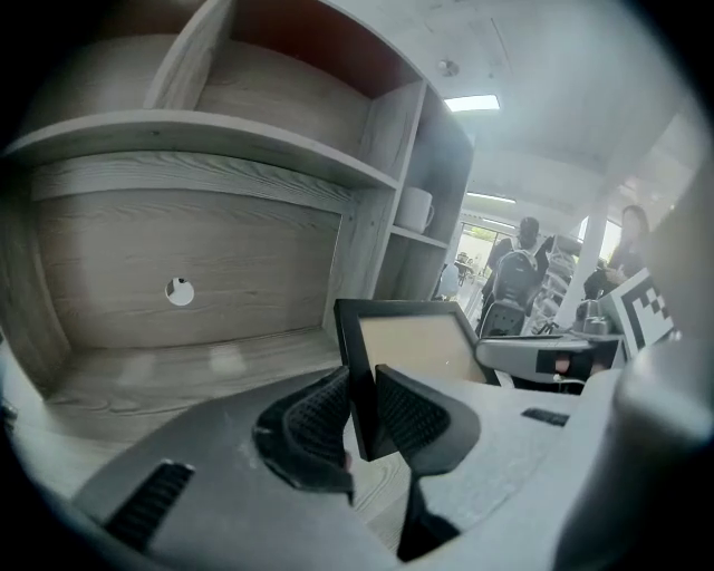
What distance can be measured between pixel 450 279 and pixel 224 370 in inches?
123.28

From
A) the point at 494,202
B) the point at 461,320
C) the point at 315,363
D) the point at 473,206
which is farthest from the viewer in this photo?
the point at 473,206

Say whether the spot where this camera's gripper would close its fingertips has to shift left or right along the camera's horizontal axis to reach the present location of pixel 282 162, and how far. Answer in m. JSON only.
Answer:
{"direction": "left", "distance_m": 0.115}

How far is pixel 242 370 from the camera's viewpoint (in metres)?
0.24

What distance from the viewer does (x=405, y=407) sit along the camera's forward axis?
7.3 cm

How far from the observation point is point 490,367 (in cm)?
13.0

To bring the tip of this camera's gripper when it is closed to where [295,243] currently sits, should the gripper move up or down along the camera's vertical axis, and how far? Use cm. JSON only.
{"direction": "up", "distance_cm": 13.0}

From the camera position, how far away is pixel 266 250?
0.28 meters

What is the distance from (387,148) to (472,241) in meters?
4.70

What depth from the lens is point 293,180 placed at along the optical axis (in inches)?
9.51

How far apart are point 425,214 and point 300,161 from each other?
27.9cm

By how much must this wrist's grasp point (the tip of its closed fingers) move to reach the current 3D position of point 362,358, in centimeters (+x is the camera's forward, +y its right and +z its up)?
(0.2, -0.6, 0.1)

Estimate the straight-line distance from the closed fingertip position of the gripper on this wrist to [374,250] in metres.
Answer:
0.20

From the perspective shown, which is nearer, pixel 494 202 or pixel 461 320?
pixel 461 320

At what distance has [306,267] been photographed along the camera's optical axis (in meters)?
0.34

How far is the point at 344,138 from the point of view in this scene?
0.27 m

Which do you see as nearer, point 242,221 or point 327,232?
point 242,221

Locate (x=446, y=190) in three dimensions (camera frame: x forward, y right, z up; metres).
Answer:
(0.401, 0.243, 0.259)

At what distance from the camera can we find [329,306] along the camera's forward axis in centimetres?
39.5

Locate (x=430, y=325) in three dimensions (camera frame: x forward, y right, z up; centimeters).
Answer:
(14.2, 6.4, -3.8)

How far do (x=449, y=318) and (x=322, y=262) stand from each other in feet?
0.92

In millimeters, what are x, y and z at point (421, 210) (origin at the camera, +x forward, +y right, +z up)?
(336, 134, 159)

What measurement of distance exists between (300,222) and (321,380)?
0.29 metres

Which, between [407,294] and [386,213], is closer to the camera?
[386,213]

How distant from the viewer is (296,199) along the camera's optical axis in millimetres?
261

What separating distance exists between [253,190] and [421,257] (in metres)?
0.44

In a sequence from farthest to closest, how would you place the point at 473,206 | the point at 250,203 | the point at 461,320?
1. the point at 473,206
2. the point at 250,203
3. the point at 461,320
